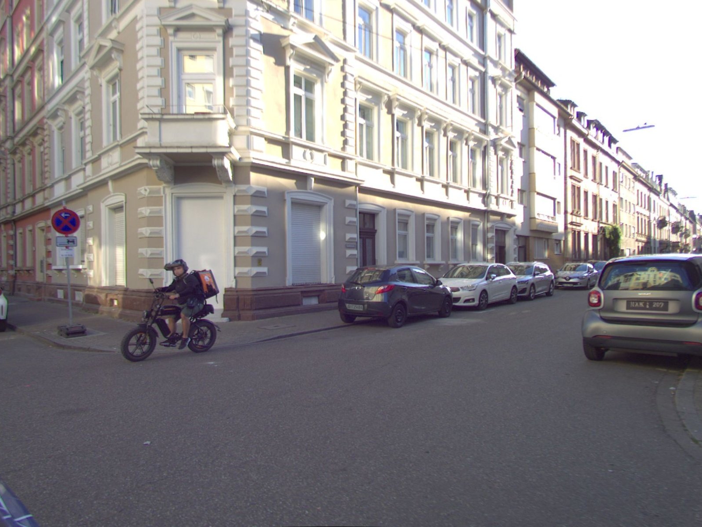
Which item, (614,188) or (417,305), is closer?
(417,305)

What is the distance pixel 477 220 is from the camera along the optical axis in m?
22.4

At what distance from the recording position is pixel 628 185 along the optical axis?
5279 centimetres

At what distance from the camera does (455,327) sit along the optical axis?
33.8ft

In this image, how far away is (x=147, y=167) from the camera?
11441 mm

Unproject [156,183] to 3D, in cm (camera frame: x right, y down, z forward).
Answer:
(-519, -206, 1147)

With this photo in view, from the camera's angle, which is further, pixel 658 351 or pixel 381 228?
pixel 381 228

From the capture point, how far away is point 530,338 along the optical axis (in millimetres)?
8733

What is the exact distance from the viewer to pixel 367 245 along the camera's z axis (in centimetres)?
1620

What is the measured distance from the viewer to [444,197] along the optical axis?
19927mm

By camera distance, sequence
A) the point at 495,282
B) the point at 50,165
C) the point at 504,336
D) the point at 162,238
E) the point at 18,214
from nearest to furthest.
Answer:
the point at 504,336
the point at 162,238
the point at 495,282
the point at 50,165
the point at 18,214

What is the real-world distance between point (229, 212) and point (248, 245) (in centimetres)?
98

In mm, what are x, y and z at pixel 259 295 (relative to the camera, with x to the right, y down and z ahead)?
(-2471, 841, 11638)

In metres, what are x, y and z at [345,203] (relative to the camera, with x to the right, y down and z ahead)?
(-0.19, -1.95, 14.53)

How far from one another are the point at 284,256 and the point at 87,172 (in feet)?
26.0

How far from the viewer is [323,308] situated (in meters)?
13.4

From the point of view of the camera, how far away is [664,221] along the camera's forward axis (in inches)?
2770

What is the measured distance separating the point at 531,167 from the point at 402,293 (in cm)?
2131

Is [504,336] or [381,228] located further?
[381,228]

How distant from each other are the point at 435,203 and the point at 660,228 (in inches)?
2689

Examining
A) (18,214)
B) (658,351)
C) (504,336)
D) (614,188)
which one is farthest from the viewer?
(614,188)

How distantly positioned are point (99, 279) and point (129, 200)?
10.8 feet

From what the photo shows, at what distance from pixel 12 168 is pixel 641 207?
2637 inches
